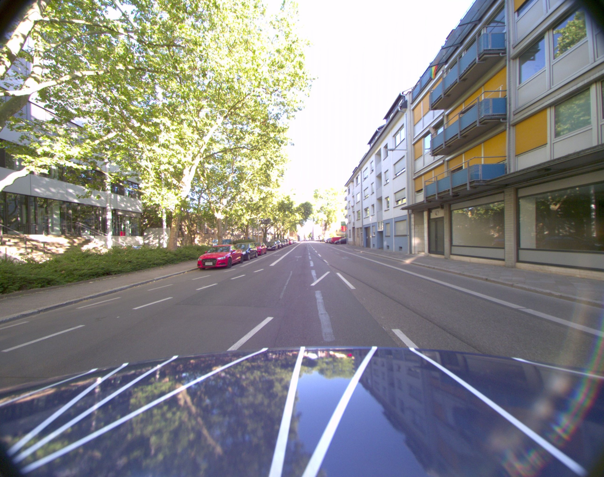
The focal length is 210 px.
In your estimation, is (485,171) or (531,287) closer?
(531,287)

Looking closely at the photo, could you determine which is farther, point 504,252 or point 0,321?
point 504,252

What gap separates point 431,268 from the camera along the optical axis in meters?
10.9

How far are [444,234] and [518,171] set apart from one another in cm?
542

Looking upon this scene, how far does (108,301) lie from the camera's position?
265 inches

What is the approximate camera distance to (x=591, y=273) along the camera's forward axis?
650 centimetres

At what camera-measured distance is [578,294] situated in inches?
221

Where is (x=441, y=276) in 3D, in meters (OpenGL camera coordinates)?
(6.01, -1.53, -9.19)

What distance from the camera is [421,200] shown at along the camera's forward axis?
52.6 ft

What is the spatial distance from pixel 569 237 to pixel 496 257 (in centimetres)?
765

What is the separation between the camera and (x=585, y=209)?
1268 cm

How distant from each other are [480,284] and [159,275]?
46.3 ft

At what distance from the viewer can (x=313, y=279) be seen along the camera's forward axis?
347 inches

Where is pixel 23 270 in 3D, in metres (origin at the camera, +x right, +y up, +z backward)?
(-10.06, -1.07, -7.63)

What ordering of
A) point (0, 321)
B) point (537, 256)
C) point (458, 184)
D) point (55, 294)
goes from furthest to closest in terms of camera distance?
1. point (458, 184)
2. point (537, 256)
3. point (55, 294)
4. point (0, 321)

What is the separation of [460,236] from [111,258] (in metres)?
19.4

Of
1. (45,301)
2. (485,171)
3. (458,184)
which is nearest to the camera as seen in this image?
(45,301)

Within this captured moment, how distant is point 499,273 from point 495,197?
372 centimetres

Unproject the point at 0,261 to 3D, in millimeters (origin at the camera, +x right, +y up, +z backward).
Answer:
(-10481, -732, -7351)

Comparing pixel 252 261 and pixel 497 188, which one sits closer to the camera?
pixel 497 188

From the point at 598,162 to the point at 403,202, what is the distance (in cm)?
1305

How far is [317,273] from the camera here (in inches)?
405

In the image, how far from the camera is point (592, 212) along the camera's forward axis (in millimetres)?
12692
